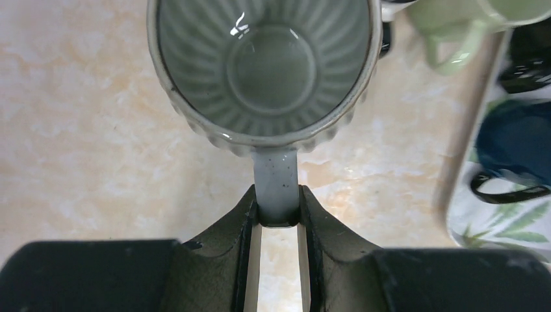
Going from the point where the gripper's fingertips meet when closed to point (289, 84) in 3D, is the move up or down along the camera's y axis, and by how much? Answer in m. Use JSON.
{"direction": "up", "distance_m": 0.055}

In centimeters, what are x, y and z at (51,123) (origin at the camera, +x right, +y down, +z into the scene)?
(-21.4, -3.0, 26.0)

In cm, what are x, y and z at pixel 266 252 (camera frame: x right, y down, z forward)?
(-1.5, 10.6, 30.8)

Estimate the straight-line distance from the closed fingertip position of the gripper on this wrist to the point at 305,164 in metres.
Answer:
0.146

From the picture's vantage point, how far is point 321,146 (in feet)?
0.954

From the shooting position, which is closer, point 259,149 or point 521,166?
point 259,149

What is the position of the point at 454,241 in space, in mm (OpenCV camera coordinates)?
(193, 94, 307)

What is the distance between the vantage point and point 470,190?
31.2 centimetres

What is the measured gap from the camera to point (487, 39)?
0.934 feet

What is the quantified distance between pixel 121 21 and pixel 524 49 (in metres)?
0.380

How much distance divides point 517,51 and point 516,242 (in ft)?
0.721

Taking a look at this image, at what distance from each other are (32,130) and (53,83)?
0.162ft

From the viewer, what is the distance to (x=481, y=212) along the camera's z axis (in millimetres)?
320

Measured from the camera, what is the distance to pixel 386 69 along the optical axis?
282 millimetres

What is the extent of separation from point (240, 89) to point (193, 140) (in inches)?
6.07

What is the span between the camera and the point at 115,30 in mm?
251

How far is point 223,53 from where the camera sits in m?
0.132

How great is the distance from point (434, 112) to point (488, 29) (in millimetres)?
101

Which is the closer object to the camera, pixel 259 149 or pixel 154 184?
pixel 259 149

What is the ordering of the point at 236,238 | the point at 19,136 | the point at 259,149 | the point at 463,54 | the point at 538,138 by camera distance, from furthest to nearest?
the point at 19,136 > the point at 538,138 > the point at 463,54 > the point at 259,149 > the point at 236,238

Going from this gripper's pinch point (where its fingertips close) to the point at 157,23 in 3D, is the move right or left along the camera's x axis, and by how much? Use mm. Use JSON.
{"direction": "left", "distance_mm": 43}

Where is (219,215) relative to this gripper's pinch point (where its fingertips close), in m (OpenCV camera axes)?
(-0.063, 0.043, 0.145)

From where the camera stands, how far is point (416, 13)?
0.841ft

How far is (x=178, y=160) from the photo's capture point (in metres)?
0.279

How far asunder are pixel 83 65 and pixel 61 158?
0.300 ft

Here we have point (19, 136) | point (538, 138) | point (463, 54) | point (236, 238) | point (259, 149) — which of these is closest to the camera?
point (236, 238)
